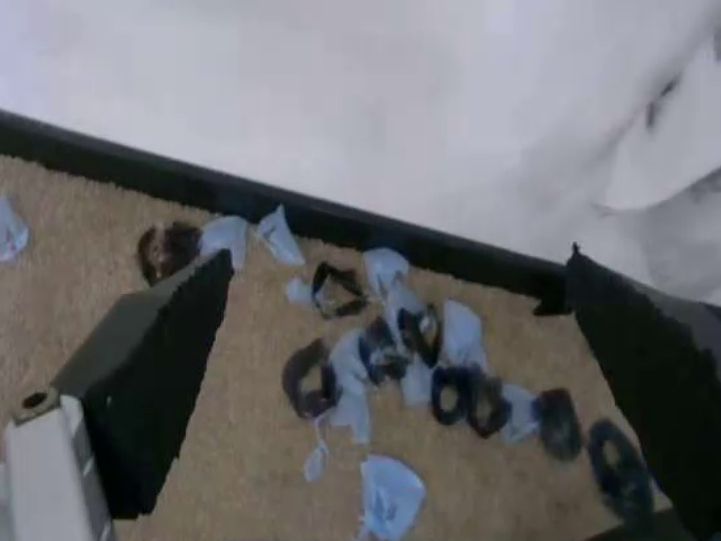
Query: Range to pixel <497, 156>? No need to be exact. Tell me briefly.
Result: Pixel <497, 156> sits about 39 centimeters away.
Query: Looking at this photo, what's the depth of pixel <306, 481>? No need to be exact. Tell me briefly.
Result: Close to 39 centimeters.
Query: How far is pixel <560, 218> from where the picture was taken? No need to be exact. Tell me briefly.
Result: Around 43 centimeters.
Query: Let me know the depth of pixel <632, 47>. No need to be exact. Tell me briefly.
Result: Close to 31 centimeters.
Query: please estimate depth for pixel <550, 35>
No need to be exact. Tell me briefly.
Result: Roughly 31 centimeters from the viewpoint.
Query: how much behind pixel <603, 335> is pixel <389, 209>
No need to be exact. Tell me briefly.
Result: My estimate is 35 centimeters.
